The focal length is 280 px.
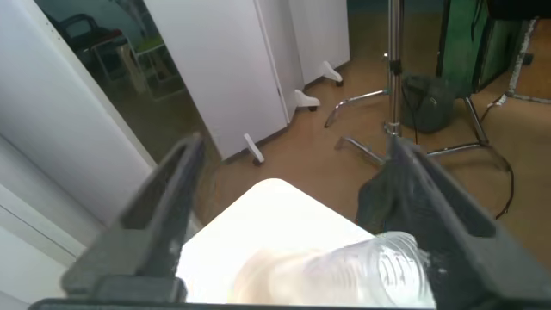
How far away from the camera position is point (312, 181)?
124.7 cm

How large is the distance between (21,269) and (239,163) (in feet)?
3.083

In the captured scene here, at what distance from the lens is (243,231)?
11.43 inches

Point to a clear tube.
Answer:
[388,267]

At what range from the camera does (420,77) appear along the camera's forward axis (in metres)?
1.240

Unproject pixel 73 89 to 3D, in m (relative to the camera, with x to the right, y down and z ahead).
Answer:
(-0.468, -0.160, 0.649)

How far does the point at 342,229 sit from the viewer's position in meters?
0.262

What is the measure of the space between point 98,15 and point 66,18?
0.329m

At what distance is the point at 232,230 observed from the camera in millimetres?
294

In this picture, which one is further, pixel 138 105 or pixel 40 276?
pixel 138 105

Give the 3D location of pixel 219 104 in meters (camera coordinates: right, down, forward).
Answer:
(-0.241, -0.242, 1.266)

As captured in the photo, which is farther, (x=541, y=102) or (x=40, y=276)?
(x=541, y=102)

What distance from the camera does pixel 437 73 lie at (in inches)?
59.61

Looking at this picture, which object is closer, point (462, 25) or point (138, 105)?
point (462, 25)

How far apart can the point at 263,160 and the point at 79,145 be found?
79.9cm

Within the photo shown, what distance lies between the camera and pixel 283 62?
1406 mm

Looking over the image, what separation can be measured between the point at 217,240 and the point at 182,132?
1703 mm

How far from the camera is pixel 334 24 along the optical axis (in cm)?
168.6
